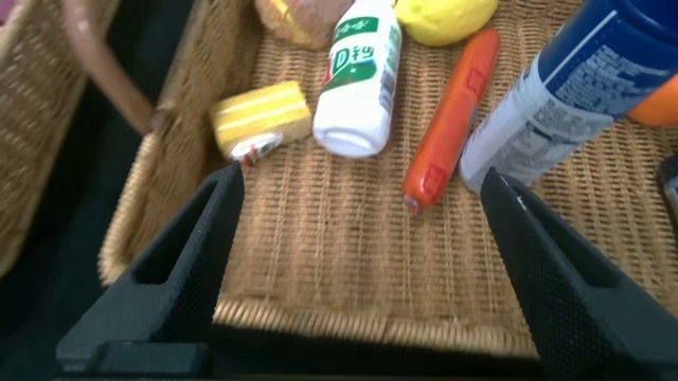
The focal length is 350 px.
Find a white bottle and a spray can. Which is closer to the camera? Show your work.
White bottle: at (358, 79), depth ≈ 22.2 cm
Spray can: at (561, 101), depth ≈ 15.5 cm
Comparison: 15.5 < 22.2
Closer to the camera: spray can
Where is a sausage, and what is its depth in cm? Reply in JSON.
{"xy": [450, 115], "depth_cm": 23.7}
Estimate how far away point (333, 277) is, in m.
0.219
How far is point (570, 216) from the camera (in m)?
0.250
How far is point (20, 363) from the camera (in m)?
0.195
